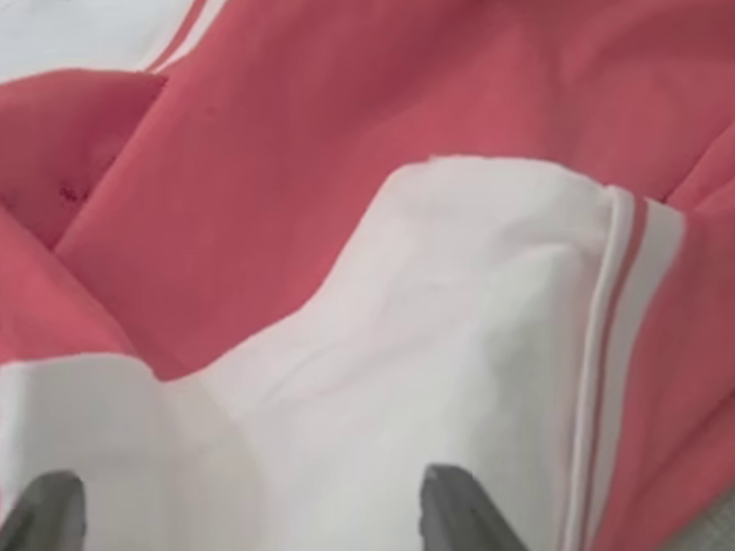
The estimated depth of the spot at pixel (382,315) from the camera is 163 mm.
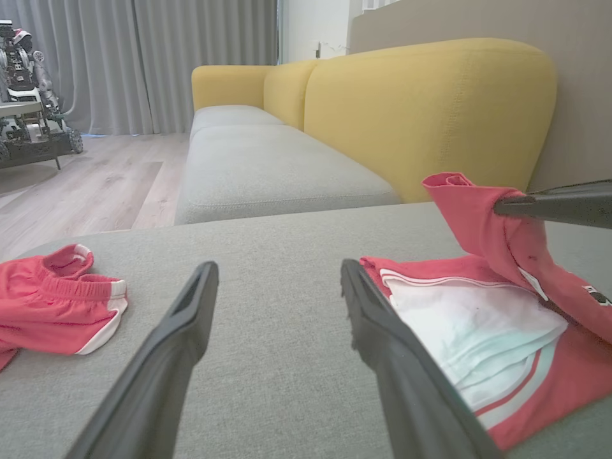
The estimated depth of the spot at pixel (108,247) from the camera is 430 mm.
